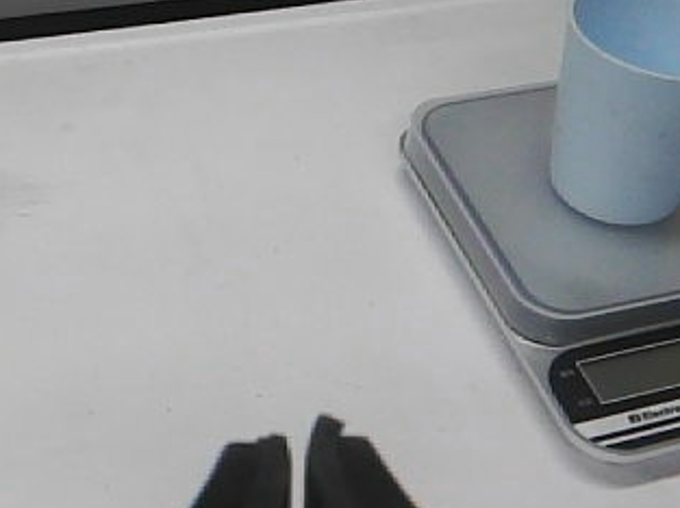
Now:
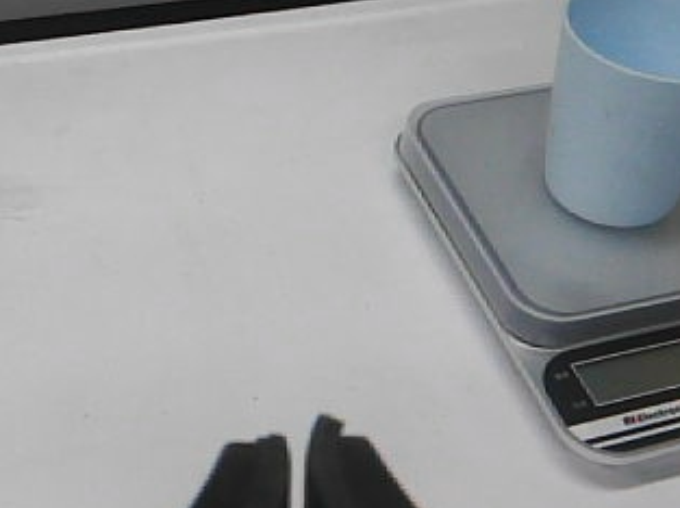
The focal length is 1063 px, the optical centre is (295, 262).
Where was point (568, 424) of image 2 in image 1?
[573, 422]
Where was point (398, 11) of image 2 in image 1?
[402, 9]
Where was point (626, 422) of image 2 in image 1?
[632, 420]
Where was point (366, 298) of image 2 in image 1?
[370, 296]
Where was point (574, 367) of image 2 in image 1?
[580, 365]
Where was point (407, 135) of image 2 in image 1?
[411, 133]
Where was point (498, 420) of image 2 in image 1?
[503, 417]
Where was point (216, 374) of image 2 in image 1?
[220, 371]
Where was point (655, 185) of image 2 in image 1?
[660, 183]
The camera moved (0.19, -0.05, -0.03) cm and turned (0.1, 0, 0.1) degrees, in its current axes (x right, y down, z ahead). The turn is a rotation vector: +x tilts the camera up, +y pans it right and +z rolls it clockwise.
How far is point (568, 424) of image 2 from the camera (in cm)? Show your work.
In image 1: (573, 422)
Lens distortion: small
Without the rotation = (573, 422) rotated by (-0.1, 0, -0.1) degrees = (573, 423)
Disparity in x = 573 - 568 = 5 px, too small to triangulate
Estimated depth: about 39.6 cm
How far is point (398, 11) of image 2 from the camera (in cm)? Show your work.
In image 1: (402, 9)
Lens distortion: small
Without the rotation = (402, 9) rotated by (-0.1, 0, -0.1) degrees = (402, 11)
Disparity in x = 402 - 398 = 4 px, too small to triangulate
Estimated depth: about 63.5 cm
